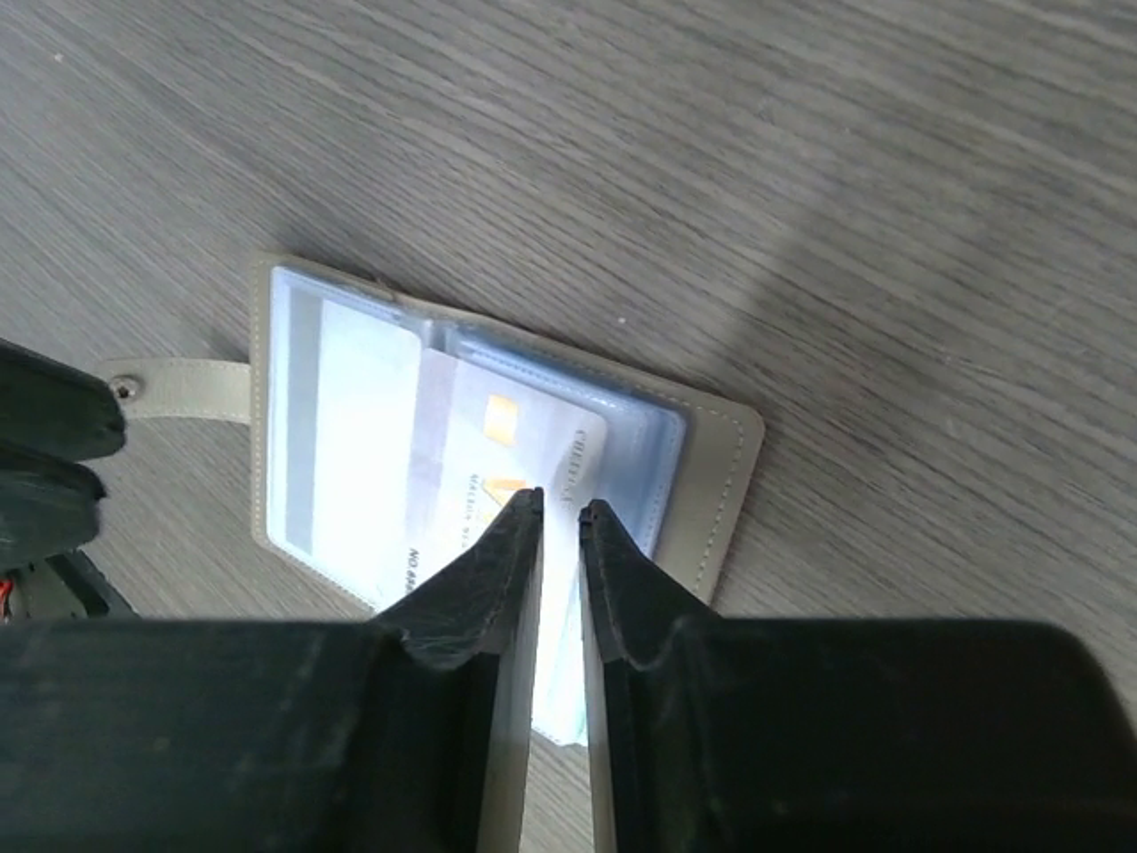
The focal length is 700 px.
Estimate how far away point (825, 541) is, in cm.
14.7
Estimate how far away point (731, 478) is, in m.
0.154
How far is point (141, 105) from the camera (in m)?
0.230
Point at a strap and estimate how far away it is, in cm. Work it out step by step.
Pixel: (206, 390)
Opposite edges: (172, 416), (174, 359)
Apparent span = √((174 - 172)² + (416 - 359)²) = 57 px
True span ≈ 1.9 cm
Distance from the camera = focal length × true span / apparent span = 700 × 1.9 / 57 = 23.3 cm
